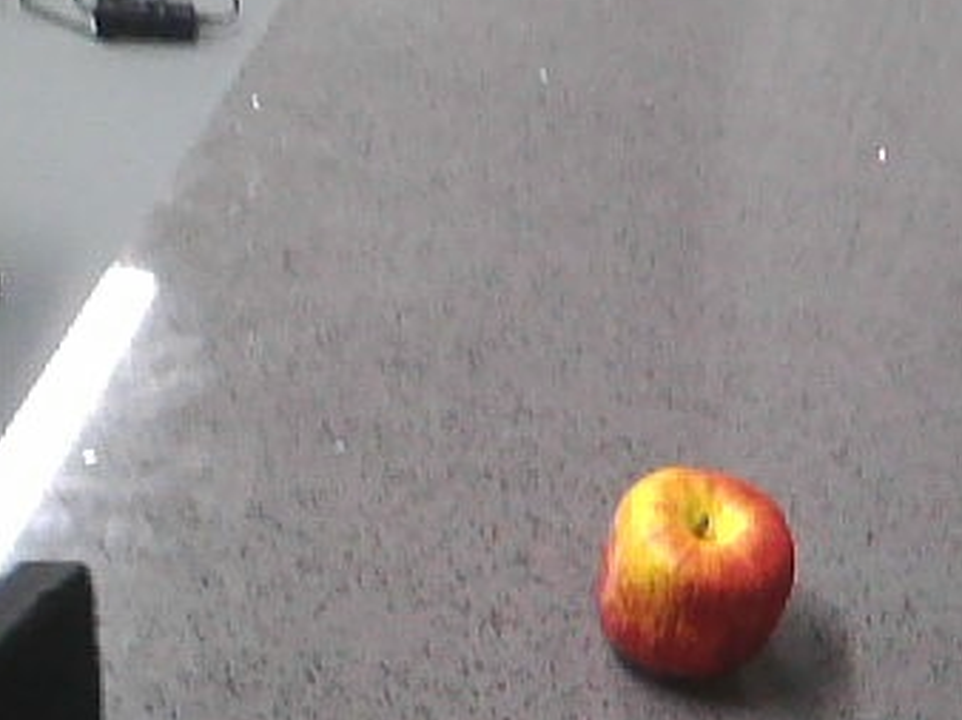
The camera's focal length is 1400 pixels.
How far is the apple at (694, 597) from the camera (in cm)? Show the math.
Physical size ≈ 7.6 cm
Endpoints: (684, 679), (710, 470)
Size in pixels = sqrt((710 - 684)^2 + (679 - 470)^2) = 211 px
Distance from the camera = focal length * physical size / size in pixels = 1400 * 7.6 / 211 = 50.4 cm
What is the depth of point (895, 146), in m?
0.91
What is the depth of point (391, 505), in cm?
57.6
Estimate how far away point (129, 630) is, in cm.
50.6
